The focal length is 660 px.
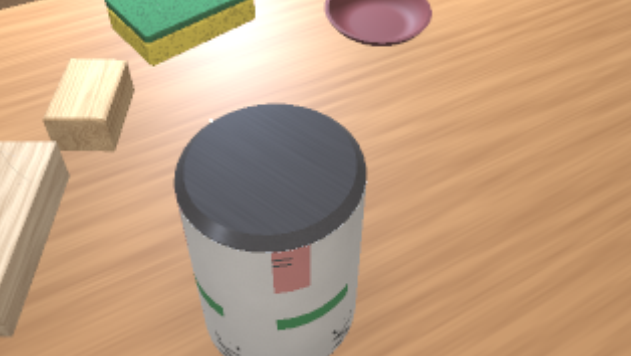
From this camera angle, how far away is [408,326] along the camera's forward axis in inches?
13.23

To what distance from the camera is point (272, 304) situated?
0.878ft

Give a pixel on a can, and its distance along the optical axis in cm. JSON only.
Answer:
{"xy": [274, 234], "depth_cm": 23.8}

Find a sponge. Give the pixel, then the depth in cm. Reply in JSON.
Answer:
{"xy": [179, 11], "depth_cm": 45.6}

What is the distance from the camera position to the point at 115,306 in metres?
0.35

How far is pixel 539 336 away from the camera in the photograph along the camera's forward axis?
33.1 cm

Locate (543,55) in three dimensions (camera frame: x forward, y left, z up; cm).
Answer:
(46.9, -16.9, 9.0)

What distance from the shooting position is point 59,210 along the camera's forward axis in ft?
1.26

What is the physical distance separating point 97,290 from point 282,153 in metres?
0.15

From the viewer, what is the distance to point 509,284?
350 mm

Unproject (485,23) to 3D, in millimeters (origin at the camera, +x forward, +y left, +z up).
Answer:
(493, -131, 119)

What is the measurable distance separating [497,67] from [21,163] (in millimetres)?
308

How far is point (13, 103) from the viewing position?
436 mm

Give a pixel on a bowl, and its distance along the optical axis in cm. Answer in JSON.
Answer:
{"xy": [378, 11], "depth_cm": 49.5}

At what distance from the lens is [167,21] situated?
1.471ft
